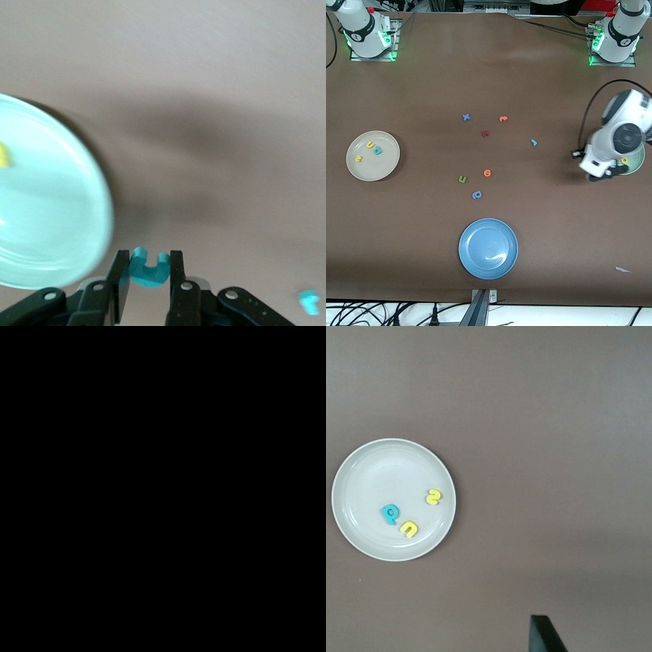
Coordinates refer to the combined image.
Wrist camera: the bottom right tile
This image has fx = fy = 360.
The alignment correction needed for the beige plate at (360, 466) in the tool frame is 5 in to the left and 2 in up.
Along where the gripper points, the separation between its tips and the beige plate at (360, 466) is 17 in.
